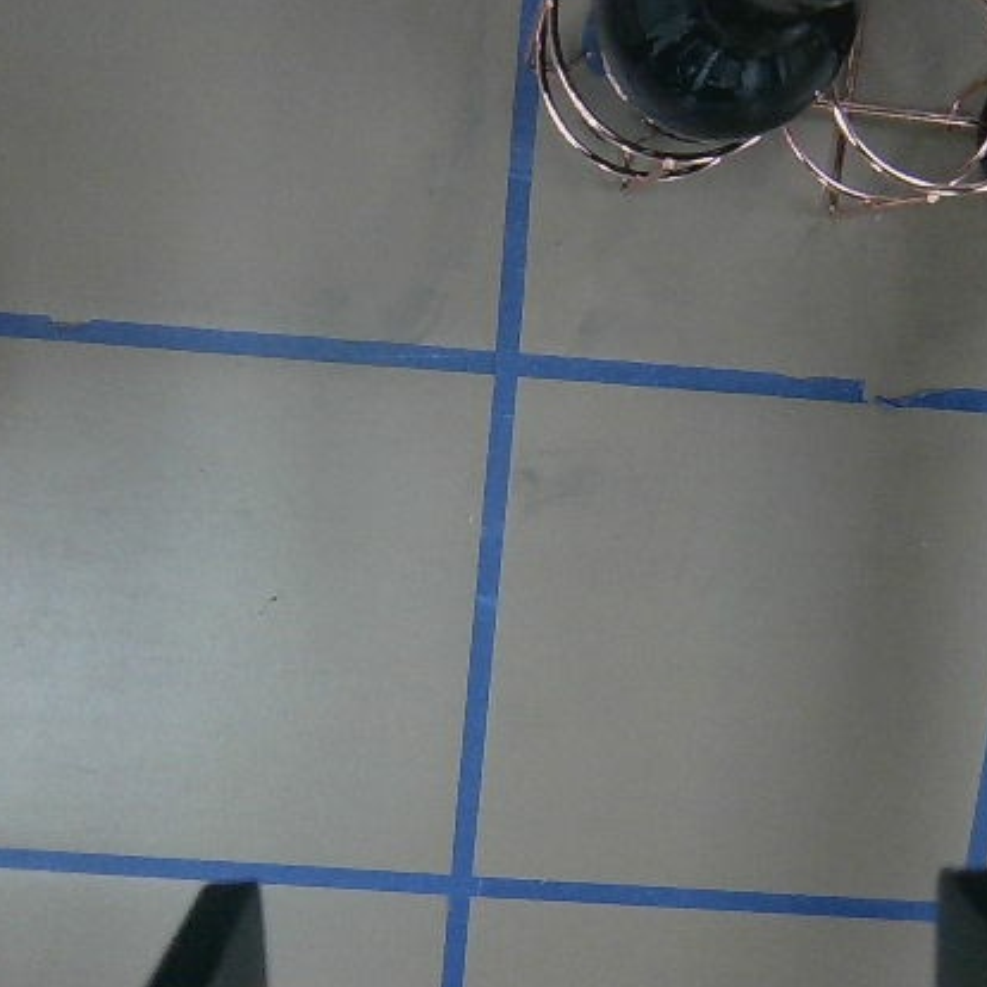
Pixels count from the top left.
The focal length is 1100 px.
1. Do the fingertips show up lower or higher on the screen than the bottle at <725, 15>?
lower
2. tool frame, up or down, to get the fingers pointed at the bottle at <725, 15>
up
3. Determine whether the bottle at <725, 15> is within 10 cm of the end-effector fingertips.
no
